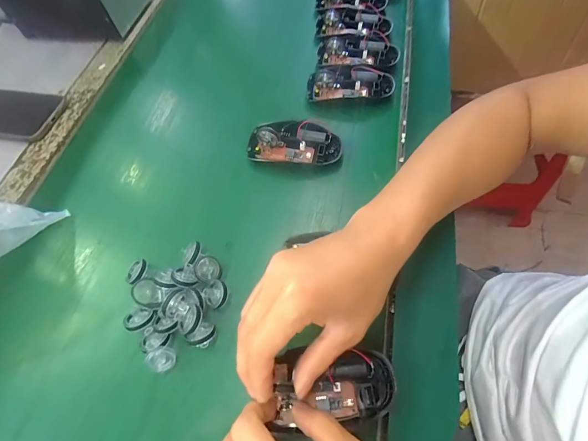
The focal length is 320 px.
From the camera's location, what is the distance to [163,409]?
0.256m

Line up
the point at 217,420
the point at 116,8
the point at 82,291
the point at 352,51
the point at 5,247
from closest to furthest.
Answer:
the point at 217,420
the point at 5,247
the point at 82,291
the point at 352,51
the point at 116,8

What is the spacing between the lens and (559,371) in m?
0.297

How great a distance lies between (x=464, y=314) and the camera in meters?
0.428

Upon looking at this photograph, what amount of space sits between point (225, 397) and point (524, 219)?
1.261 meters

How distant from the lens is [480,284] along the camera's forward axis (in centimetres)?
43.9

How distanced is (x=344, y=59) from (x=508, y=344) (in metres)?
0.396

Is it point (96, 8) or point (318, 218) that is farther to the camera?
point (96, 8)

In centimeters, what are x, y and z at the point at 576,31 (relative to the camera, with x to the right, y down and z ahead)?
(49.1, -32.9, 56.3)

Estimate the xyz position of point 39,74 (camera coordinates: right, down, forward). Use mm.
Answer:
(-408, -234, 519)

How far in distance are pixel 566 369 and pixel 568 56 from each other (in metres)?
0.560

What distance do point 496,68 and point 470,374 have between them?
57.3cm

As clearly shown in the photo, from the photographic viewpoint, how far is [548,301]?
354 mm

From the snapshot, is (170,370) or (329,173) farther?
(329,173)

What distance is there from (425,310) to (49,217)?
1.258ft

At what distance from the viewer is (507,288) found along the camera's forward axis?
41.9 cm

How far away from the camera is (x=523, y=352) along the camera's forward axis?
33.3 cm

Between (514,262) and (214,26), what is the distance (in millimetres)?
1179

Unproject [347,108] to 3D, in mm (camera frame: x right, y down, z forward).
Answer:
(65, -136, 394)

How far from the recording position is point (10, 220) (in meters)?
0.313

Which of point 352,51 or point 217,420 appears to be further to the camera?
point 352,51

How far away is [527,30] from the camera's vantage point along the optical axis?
0.565m

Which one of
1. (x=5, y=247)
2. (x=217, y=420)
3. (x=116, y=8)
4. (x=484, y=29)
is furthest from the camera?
(x=484, y=29)
